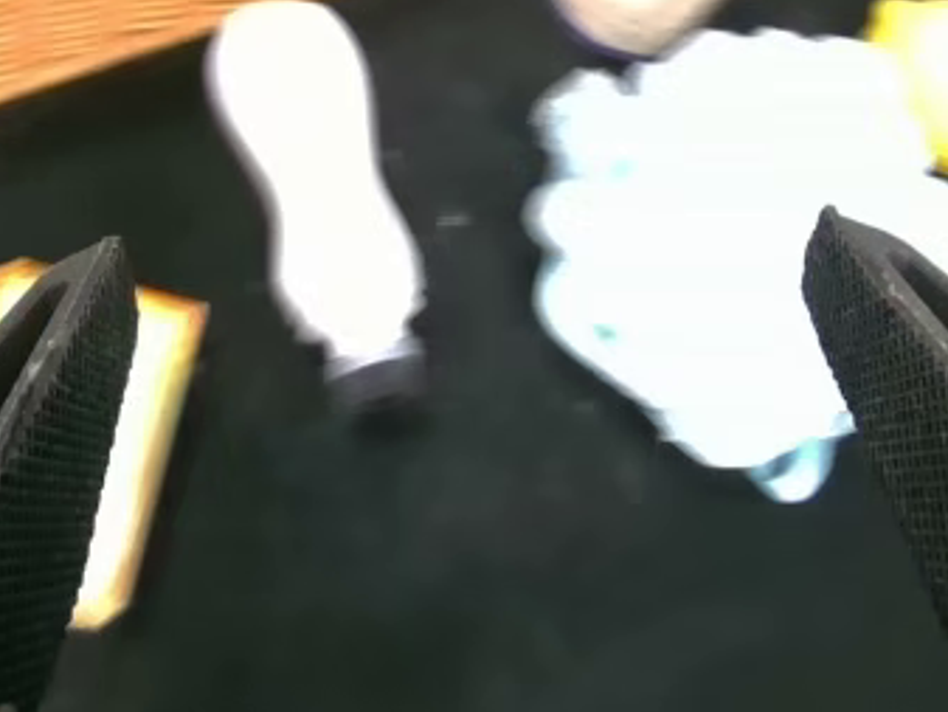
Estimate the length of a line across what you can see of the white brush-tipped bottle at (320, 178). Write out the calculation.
Real size ≈ 14.8 cm
Opposite edges: (263, 3), (394, 401)
Size in pixels = √((394 − 263)² + (401 − 3)²) = 419 px
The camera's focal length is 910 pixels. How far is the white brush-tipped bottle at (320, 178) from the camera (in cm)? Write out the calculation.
Distance from the camera = focal length × real size ÷ size in pixels = 910 × 14.8 ÷ 419 = 32.1 cm
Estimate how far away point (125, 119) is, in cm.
33.0
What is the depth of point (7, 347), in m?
0.10
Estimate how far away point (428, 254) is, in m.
0.34
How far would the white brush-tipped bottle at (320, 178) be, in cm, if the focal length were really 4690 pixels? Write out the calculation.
Distance from the camera = focal length × real size ÷ size in pixels = 4690 × 14.8 ÷ 419 = 165.7 cm
